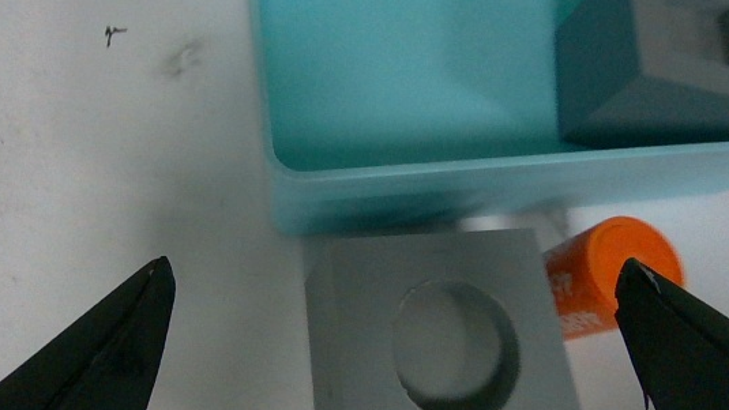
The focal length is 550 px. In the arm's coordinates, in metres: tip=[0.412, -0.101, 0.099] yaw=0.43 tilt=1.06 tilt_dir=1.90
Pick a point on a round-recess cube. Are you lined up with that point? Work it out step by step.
Round-recess cube: pixel (444, 361)
Going straight down, the gripper lands at: (277, 384)
Error right in the image ≈ 0.053 m
Error up in the image ≈ 0.001 m
Image right, in the arm's axes = (cos(yaw), sin(yaw)) = (cos(0.43), sin(0.43)) = (0.909, 0.417)
Image up, in the arm's axes = (-sin(yaw), cos(yaw)) = (-0.417, 0.909)
Move = error right × image right + error up × image up = 0.053 × (0.909, 0.417) + 0.001 × (-0.417, 0.909) = (0.048, 0.023) m
New position = tip + move = (0.412, -0.101) + (0.048, 0.023) = (0.460, -0.078) m
Distance to move = √(0.048² + 0.023²) = 0.053 m
Lined up (within 0.02 m)? 0.053 ≥ 0.02, so no
